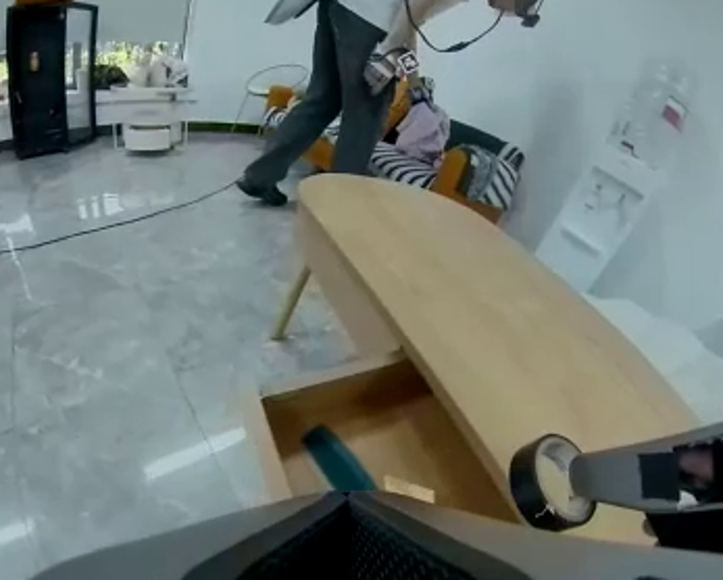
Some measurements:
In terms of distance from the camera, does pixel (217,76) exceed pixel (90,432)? Yes.
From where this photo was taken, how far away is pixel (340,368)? About 0.308 m.
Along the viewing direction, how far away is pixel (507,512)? About 0.271 m.
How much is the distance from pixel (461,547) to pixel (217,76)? About 3.188 m.
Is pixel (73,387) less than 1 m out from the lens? Yes.
